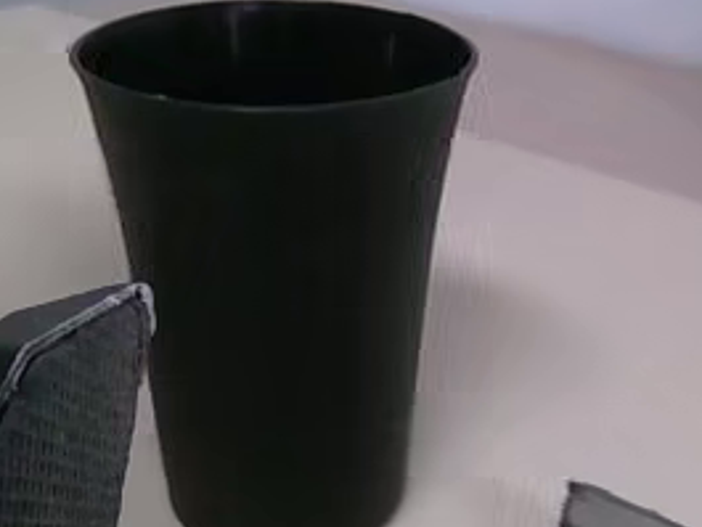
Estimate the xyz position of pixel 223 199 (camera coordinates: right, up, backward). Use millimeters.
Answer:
(-23, 12, -195)

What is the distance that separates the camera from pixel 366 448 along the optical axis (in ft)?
0.77

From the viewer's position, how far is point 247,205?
19.5cm

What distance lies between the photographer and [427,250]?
0.23 metres

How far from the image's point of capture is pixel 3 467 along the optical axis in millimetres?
70

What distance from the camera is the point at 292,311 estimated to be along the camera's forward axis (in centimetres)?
20.8

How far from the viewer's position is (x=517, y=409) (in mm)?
297

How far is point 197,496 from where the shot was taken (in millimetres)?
244

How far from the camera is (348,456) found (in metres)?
0.23

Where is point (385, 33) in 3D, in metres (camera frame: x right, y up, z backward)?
(0.008, 0.054, -0.244)

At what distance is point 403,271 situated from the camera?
0.719 ft

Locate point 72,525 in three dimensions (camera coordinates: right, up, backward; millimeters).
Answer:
(-21, -20, -82)

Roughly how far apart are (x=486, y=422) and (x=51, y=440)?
225 millimetres

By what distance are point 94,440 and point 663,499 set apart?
203 millimetres
